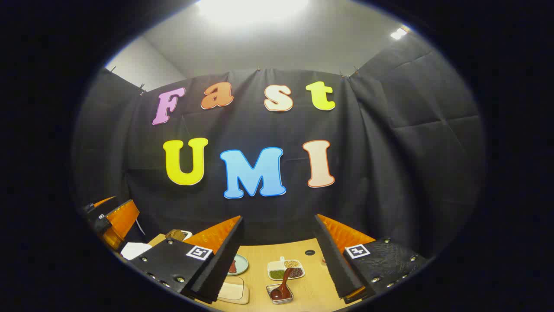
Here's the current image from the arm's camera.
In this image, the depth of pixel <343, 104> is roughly nine hundred twenty-seven millimetres.
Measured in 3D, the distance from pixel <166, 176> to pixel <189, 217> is three hundred twenty-three millimetres.
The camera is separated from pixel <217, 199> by seven hundred eleven millimetres.
